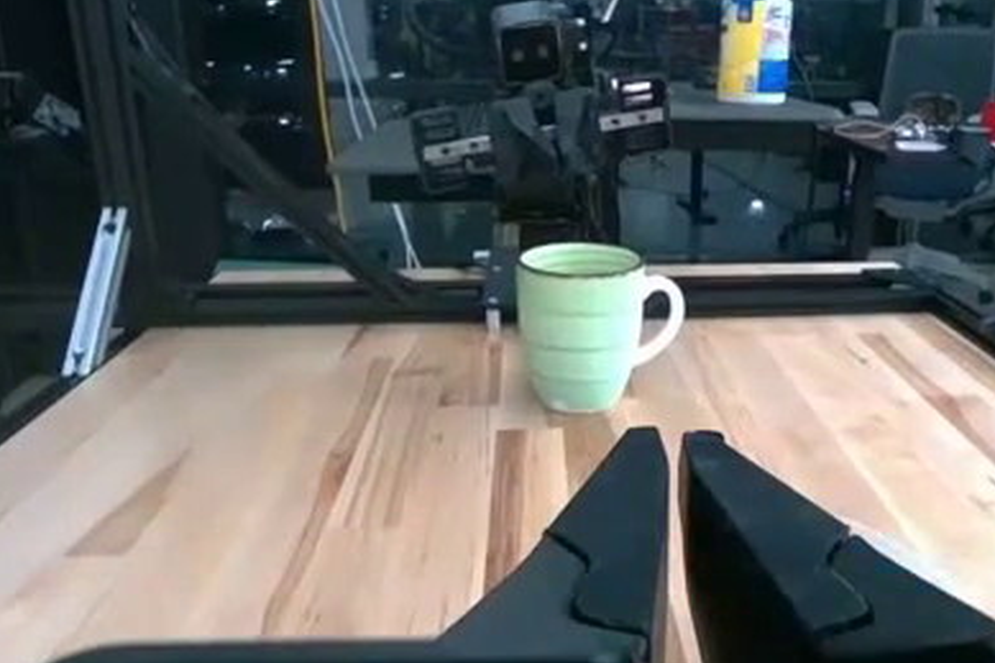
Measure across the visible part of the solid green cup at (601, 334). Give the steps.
Physical size ≈ 12.0 cm
Endpoints: (601, 247), (601, 410)
Apparent size = 410 - 247 = 163 px
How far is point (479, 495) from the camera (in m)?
0.47
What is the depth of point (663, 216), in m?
3.98
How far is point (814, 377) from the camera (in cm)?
64.5
